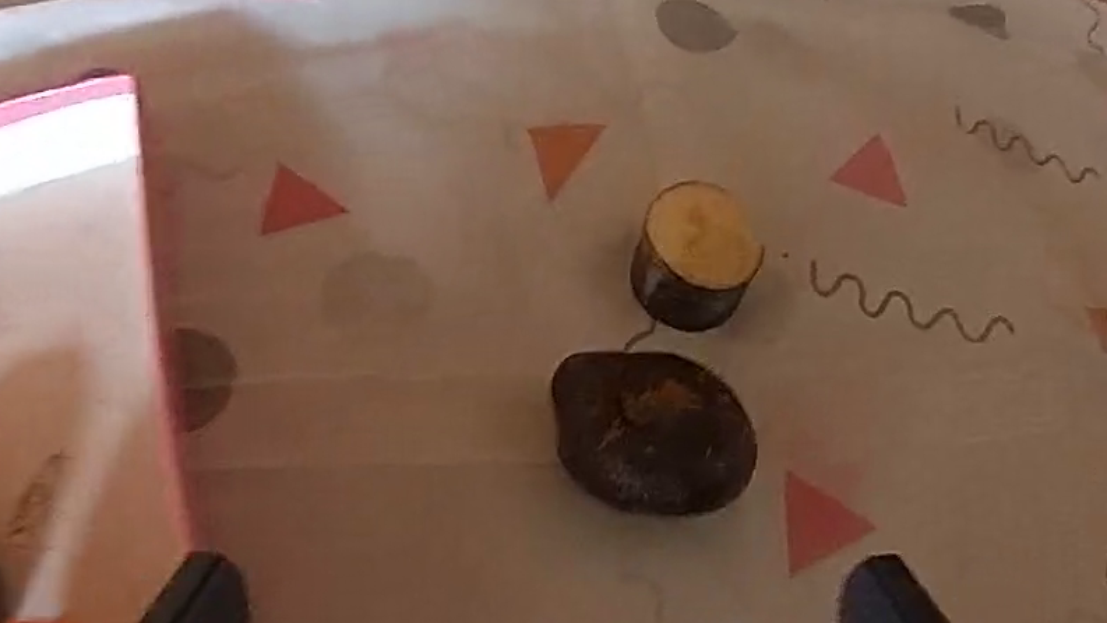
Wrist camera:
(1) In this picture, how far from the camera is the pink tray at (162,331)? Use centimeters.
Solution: Relative to the camera, the pink tray at (162,331) sits at a depth of 17.9 cm.
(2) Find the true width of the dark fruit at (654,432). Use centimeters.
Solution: Measured across, the dark fruit at (654,432) comes to 4.5 cm.
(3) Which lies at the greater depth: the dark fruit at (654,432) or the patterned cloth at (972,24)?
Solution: Given the dark fruit at (654,432) and the patterned cloth at (972,24), the farther one from the lens is the patterned cloth.
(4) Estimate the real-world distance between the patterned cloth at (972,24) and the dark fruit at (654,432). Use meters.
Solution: As the crow flies, the patterned cloth at (972,24) to the dark fruit at (654,432) is 0.257 m.
